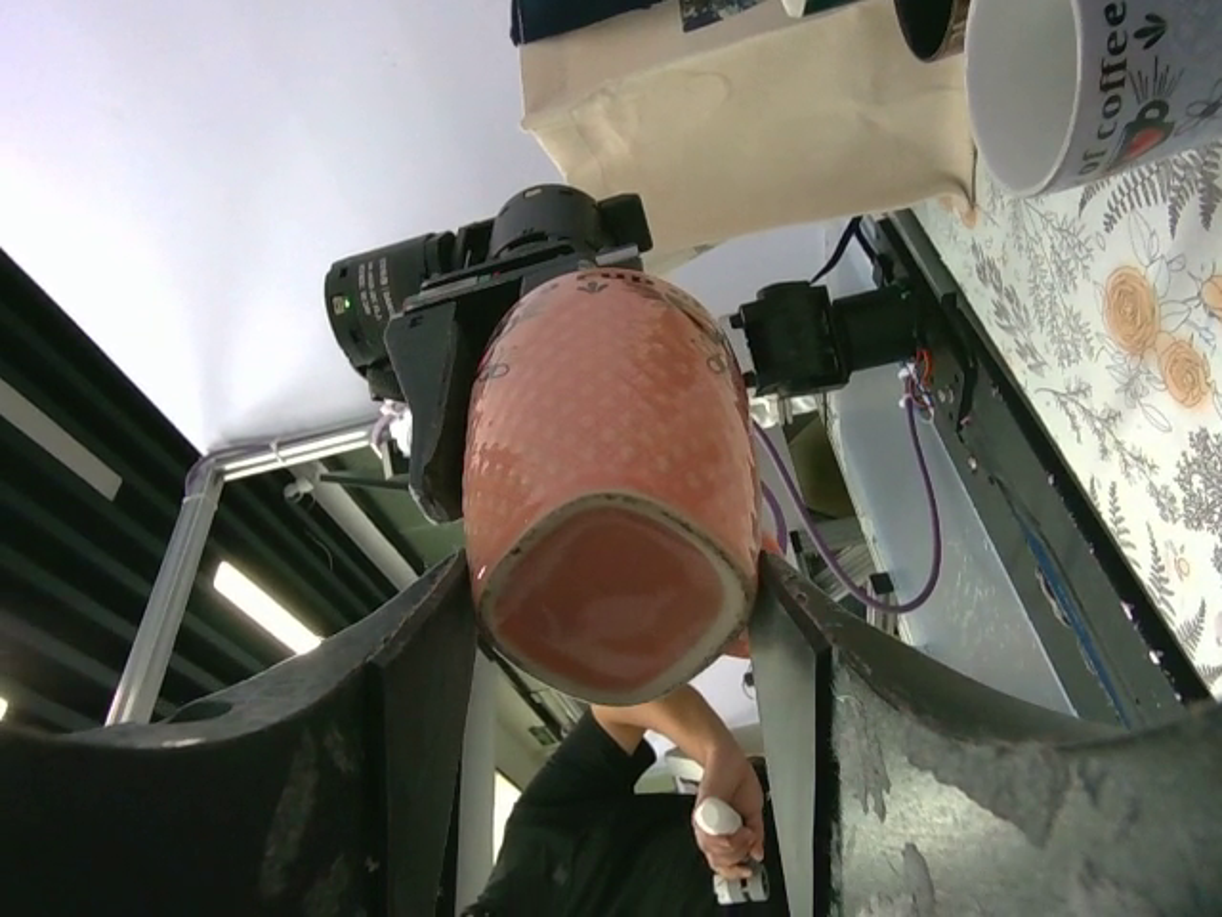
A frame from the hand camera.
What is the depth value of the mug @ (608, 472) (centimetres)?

12.1 cm

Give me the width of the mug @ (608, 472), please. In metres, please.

0.055 m

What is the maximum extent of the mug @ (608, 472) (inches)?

3.5 in

